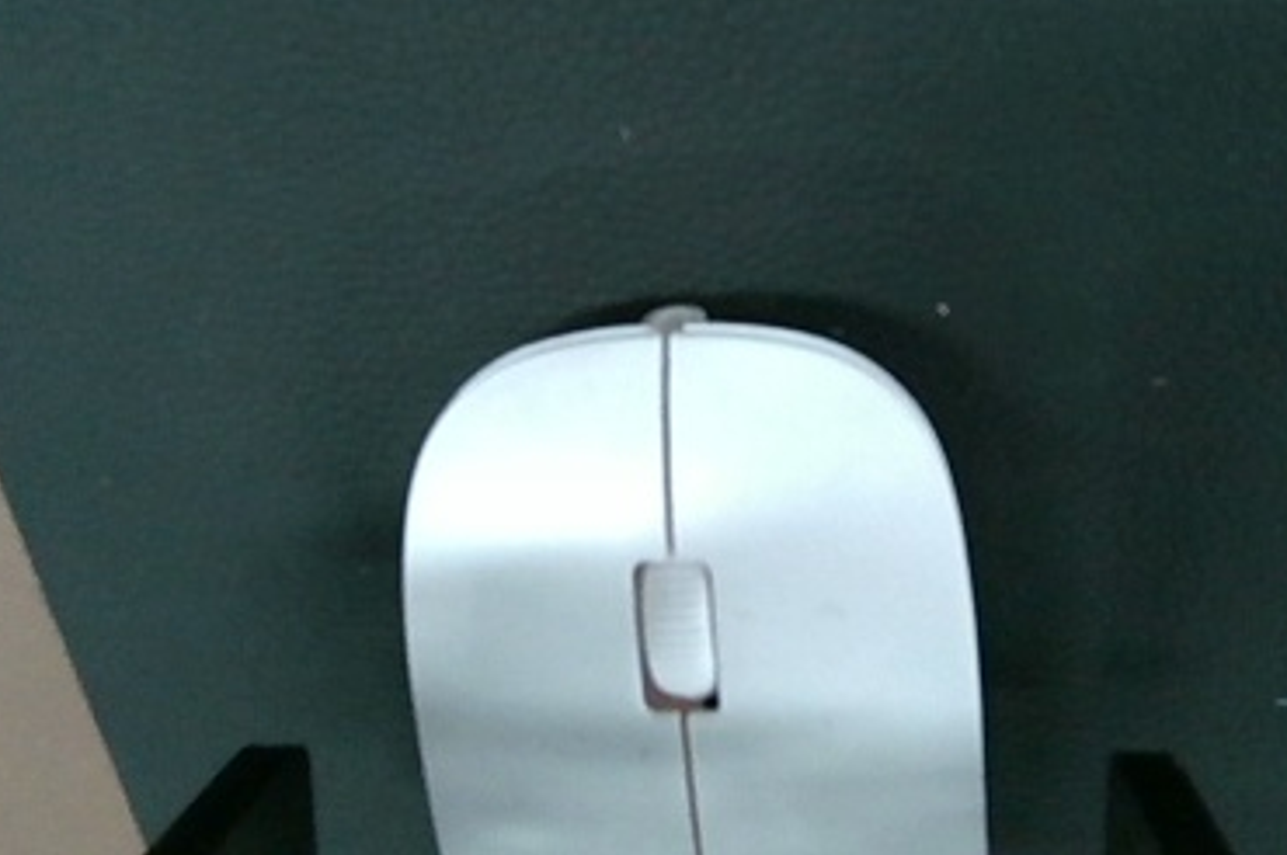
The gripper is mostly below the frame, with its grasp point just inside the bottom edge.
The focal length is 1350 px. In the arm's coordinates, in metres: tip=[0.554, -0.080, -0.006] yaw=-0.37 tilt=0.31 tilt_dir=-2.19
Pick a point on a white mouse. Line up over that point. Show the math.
White mouse: pixel (693, 717)
Where the gripper would land: (709, 826)
Error right in the image: about 0.003 m
Error up in the image: about 0.034 m
Image right, in the arm's axes = (cos(yaw), sin(yaw)) = (cos(-0.37), sin(-0.37)) = (0.932, -0.362)
Image up, in the arm's axes = (-sin(yaw), cos(yaw)) = (0.362, 0.932)
Move = error right * image right + error up * image up = 0.003 * (0.932, -0.362) + 0.034 * (0.362, 0.932) = (0.015, 0.031) m
New position = tip + move = (0.554, -0.080) + (0.015, 0.031) = (0.569, -0.049) m
Distance to move = sqrt(0.015^2 + 0.031^2) = 0.034 m
Lined up before moving (within 0.02 m)? 0.034 >= 0.02, so no
